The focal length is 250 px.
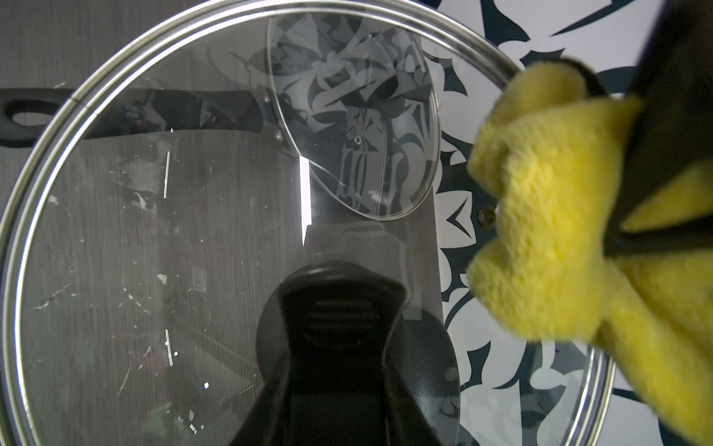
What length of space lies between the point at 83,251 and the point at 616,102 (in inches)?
13.85

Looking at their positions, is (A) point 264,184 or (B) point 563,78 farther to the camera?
(A) point 264,184

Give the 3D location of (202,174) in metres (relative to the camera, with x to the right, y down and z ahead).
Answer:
(-0.160, -0.054, 0.284)

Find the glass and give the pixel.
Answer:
[153,231]

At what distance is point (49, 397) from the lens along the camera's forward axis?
0.659 ft

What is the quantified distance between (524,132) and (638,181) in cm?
3.4

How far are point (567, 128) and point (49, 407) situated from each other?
14.47 inches

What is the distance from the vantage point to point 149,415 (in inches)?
9.30

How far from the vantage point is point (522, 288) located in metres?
0.075

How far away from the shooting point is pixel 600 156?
71 mm

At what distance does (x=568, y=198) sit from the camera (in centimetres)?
7.0

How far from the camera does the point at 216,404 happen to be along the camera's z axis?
0.270 m

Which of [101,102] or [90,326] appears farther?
[90,326]

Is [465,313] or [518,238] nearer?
[518,238]

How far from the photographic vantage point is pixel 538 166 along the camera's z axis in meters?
0.072

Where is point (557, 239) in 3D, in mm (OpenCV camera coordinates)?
(61, 4, 70)

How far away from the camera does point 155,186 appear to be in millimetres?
257

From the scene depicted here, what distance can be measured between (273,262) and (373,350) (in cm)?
26.2

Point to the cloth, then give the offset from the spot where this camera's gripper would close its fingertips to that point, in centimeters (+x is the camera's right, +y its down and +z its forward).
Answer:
[548, 231], offset (5.8, -4.9, -2.4)
